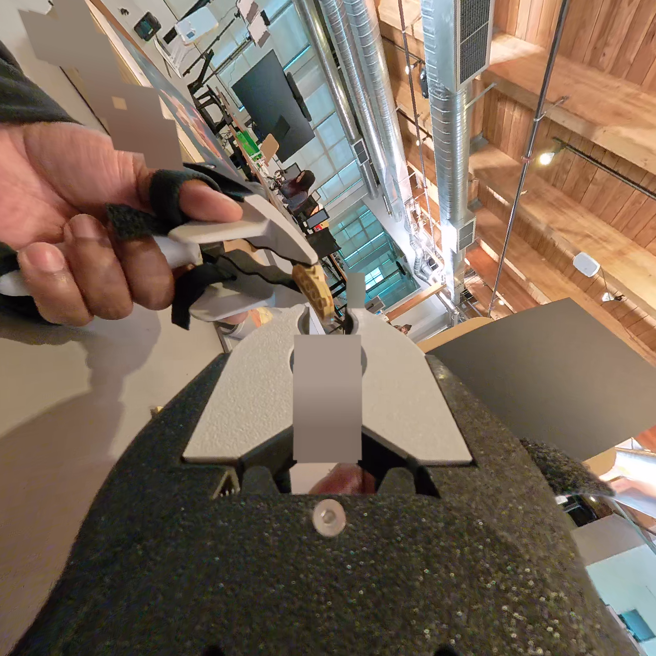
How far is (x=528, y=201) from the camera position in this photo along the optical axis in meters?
3.361

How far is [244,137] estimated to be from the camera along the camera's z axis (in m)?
3.497

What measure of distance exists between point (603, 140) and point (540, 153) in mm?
1258

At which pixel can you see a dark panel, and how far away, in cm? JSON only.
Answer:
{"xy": [532, 372], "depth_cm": 55.2}

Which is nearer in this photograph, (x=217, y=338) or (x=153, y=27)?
(x=217, y=338)

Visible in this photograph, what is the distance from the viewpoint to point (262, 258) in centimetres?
65.2

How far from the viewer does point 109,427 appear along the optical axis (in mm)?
165

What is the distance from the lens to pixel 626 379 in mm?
538

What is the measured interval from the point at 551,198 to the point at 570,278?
4.624 ft

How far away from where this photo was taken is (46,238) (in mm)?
149

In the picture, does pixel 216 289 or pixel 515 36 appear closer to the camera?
pixel 216 289

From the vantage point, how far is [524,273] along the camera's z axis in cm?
427.6

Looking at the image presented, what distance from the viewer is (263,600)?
41mm

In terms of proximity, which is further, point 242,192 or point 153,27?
point 153,27

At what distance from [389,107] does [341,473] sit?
19.829 feet

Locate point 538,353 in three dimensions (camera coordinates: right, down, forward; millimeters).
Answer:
(440, 53, 576)

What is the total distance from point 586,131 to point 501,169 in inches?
61.01

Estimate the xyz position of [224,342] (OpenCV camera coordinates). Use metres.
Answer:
(-0.117, 0.017, 0.313)
